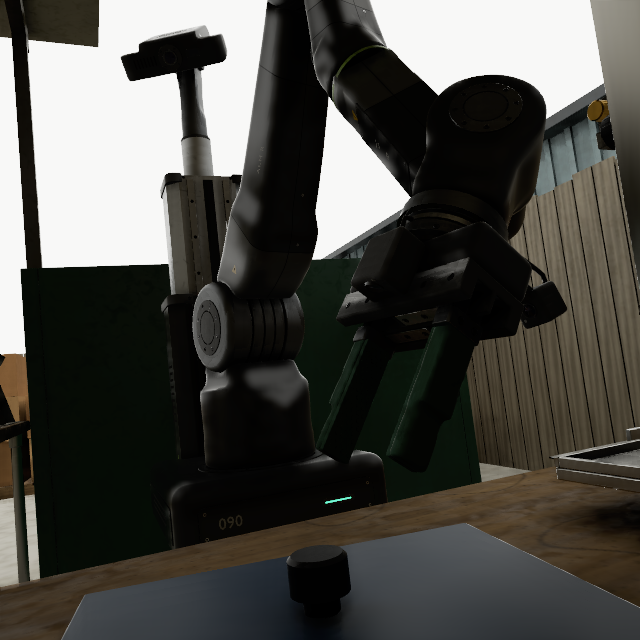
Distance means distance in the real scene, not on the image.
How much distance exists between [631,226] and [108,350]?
1368 mm

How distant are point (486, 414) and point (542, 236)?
56.00 inches

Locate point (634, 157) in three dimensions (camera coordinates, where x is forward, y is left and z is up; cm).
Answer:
(33.4, -18.5, 9.6)

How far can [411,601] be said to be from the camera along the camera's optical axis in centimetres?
27.5

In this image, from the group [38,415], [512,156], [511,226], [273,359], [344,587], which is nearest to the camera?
[344,587]

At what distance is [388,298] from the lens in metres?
0.333

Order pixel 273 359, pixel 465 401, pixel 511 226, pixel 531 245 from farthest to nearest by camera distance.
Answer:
pixel 531 245 > pixel 465 401 > pixel 273 359 > pixel 511 226

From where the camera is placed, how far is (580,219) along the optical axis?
3.378 m

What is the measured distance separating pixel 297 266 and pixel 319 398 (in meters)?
1.025

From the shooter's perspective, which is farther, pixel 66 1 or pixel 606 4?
pixel 66 1

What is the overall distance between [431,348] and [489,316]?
0.141 feet

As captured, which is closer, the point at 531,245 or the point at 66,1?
the point at 66,1

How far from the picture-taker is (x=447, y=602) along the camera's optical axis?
10.59 inches

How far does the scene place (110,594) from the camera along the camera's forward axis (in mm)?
334

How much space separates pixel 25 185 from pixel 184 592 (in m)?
2.625

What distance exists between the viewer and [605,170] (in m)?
3.195

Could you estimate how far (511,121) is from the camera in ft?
1.167

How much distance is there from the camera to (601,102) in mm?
447

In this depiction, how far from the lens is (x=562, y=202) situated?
11.465ft

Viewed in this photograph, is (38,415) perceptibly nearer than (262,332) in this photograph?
No

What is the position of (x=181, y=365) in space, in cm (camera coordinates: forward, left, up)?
(89.9, 22.0, -7.2)

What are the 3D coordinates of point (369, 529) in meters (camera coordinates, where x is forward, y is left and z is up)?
(0.454, -0.040, -0.168)

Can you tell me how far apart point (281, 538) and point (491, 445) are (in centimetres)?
412.2
